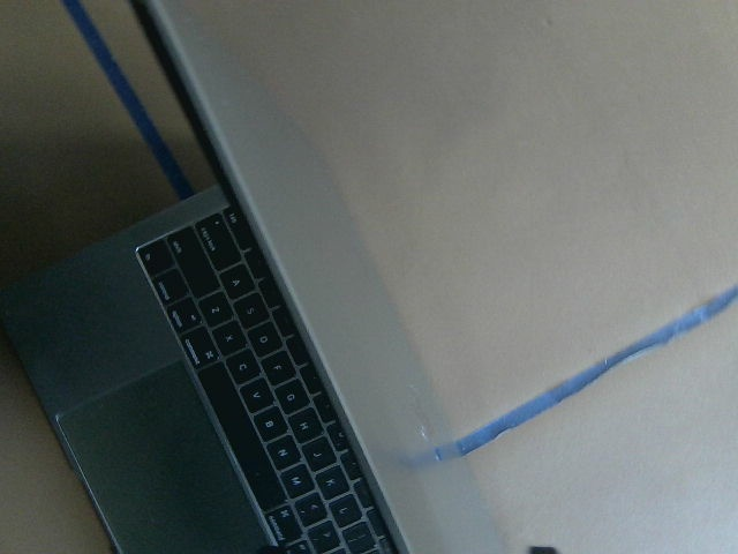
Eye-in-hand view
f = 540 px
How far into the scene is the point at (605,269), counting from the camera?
approximately 32.5 cm
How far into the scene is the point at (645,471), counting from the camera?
approximately 32.9 cm
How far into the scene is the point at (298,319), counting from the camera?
approximately 11.0 cm
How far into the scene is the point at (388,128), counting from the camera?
approximately 32.4 cm
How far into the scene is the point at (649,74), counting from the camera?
approximately 31.9 cm
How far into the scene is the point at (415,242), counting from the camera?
approximately 32.6 cm
